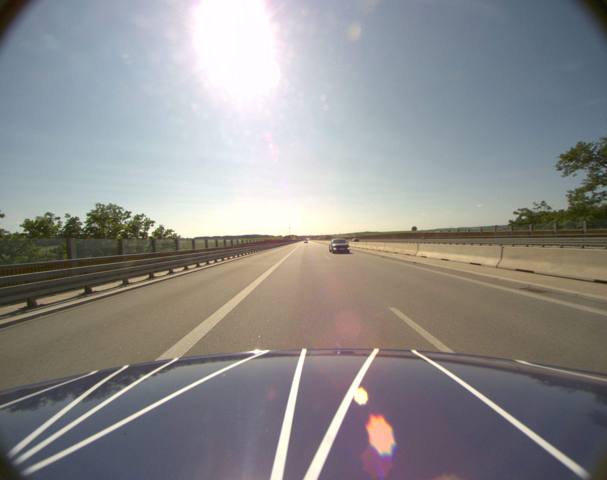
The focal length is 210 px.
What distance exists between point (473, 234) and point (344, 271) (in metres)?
27.0

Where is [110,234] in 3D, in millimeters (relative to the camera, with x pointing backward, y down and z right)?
(-15222, -569, -13848)

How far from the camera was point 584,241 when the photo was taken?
15.8m

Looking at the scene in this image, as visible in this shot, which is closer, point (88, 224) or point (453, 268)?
point (453, 268)

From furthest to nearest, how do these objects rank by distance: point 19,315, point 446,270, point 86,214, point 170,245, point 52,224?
point 170,245
point 86,214
point 52,224
point 446,270
point 19,315

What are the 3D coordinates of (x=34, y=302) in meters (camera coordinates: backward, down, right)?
(-5.04, 1.43, -6.40)

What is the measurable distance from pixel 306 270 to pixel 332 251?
48.7ft

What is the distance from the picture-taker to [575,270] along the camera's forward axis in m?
5.85

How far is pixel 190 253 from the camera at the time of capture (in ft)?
47.2

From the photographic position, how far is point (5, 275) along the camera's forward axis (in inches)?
220

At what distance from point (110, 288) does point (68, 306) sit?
2.37m

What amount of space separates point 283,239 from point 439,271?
6347cm

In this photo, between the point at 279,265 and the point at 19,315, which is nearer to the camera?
the point at 19,315

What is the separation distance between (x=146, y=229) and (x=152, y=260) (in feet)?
31.4

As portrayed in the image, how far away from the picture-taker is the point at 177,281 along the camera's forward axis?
9.32 metres

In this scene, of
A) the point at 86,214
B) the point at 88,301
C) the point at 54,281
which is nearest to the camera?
the point at 54,281

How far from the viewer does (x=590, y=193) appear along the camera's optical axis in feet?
69.0

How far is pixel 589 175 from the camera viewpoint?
19.9 metres

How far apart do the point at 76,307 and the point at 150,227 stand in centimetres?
1526

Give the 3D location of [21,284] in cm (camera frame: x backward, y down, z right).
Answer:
(-499, 98, -664)

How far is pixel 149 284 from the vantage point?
8.50 meters

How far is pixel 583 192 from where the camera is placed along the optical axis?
67.8ft

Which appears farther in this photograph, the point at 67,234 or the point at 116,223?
the point at 116,223
